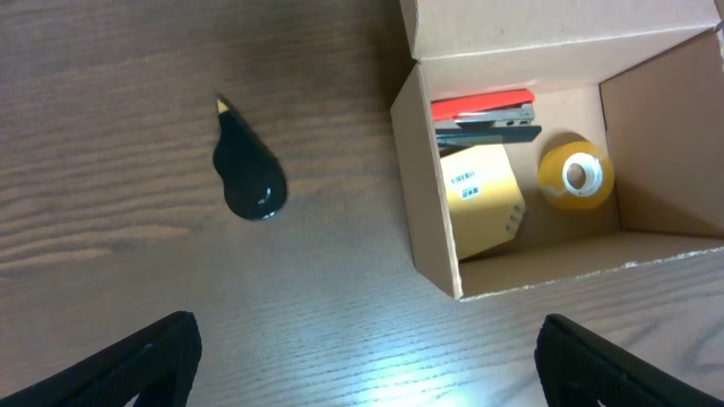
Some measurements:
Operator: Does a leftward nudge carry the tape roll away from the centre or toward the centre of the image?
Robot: Toward the centre.
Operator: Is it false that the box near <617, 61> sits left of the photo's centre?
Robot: Yes.
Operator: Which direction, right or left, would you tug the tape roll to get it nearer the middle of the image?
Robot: Left.
